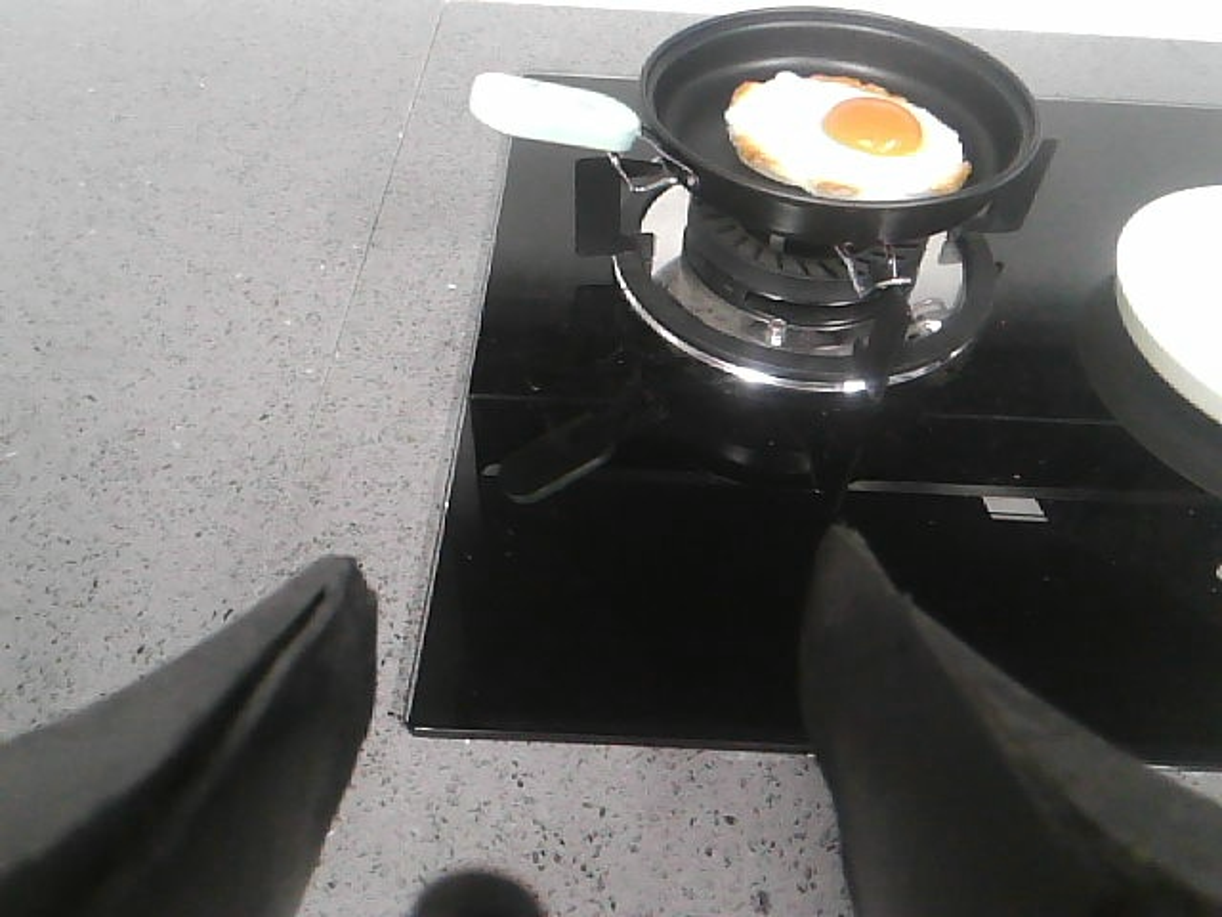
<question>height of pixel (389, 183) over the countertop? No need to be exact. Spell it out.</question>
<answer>Zero inches</answer>
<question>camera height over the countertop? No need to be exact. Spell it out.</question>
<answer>Eleven inches</answer>
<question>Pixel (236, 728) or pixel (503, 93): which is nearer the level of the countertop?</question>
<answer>Pixel (503, 93)</answer>
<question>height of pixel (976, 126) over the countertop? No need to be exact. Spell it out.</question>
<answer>Three inches</answer>
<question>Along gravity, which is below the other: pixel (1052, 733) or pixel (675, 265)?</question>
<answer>Pixel (675, 265)</answer>
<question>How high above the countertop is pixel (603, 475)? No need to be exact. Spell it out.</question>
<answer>Zero inches</answer>
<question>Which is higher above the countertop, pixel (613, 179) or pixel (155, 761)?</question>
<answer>Pixel (155, 761)</answer>
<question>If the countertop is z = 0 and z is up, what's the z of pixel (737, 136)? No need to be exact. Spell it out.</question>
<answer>Three inches</answer>
